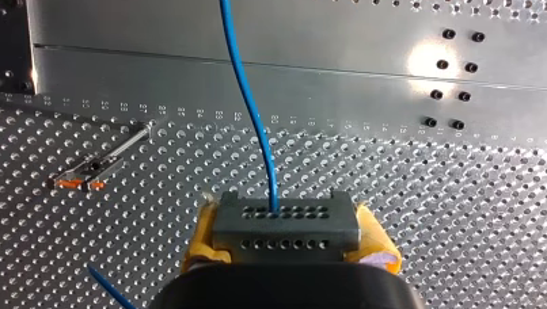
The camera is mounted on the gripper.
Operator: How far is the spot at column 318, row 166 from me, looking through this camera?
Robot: 0.455 m
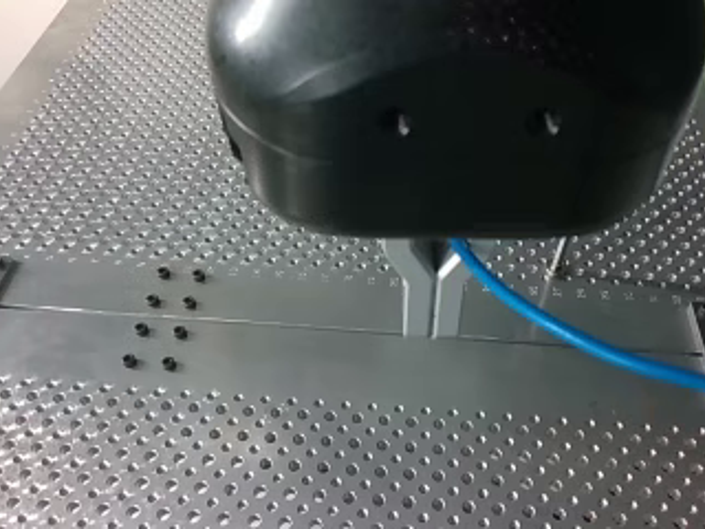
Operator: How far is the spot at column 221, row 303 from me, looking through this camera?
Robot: 0.561 m
